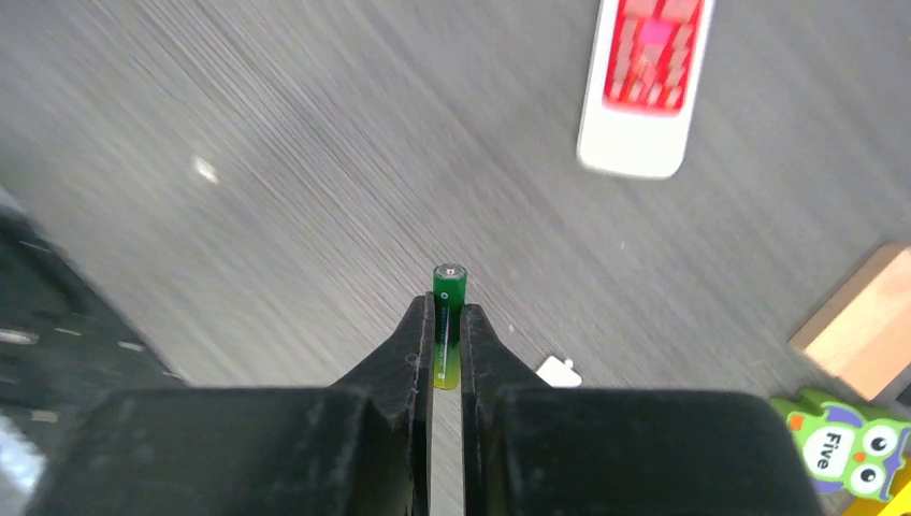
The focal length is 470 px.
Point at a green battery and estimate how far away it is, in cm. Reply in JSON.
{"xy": [450, 274], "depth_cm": 13.4}
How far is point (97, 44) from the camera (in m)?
0.251
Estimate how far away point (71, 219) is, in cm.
26.6
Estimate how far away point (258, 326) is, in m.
0.271
